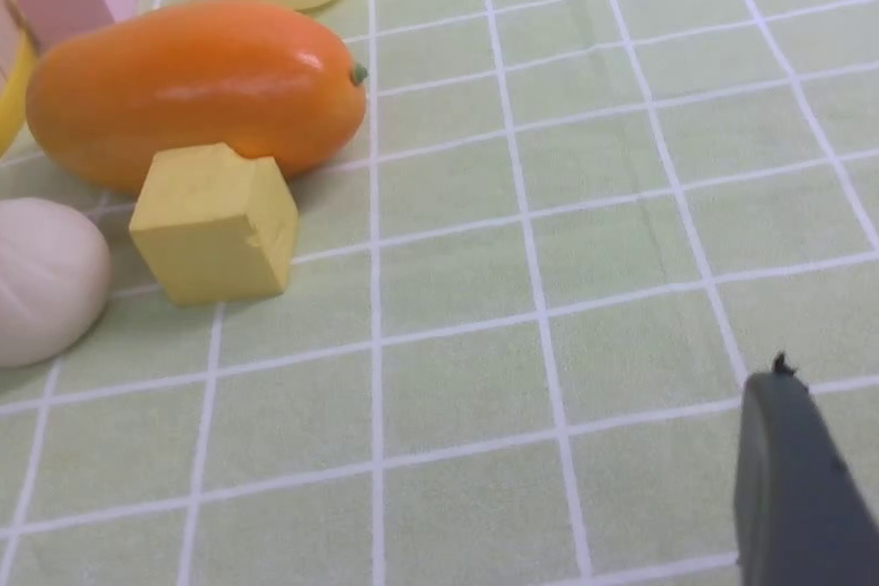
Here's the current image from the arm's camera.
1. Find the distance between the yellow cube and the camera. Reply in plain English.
The distance between the lens and the yellow cube is 30.1cm.
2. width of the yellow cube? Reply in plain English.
Width-wise, the yellow cube comes in at 5.3cm.
